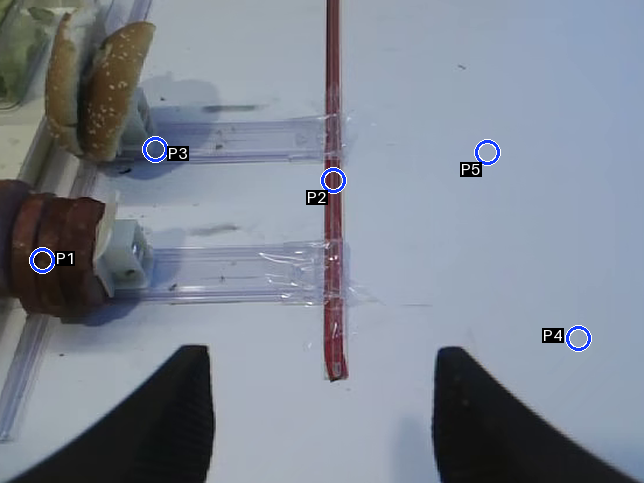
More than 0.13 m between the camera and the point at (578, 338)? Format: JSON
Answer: {"value": true}
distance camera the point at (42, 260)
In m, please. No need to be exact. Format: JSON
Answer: {"value_m": 0.27}
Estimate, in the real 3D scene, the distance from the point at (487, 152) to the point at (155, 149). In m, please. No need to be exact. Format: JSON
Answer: {"value_m": 0.22}
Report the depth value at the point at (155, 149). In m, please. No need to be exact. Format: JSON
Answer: {"value_m": 0.39}
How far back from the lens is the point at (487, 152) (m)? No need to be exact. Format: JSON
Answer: {"value_m": 0.38}
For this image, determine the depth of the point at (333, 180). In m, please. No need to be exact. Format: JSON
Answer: {"value_m": 0.37}
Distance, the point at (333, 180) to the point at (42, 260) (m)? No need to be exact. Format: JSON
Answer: {"value_m": 0.18}
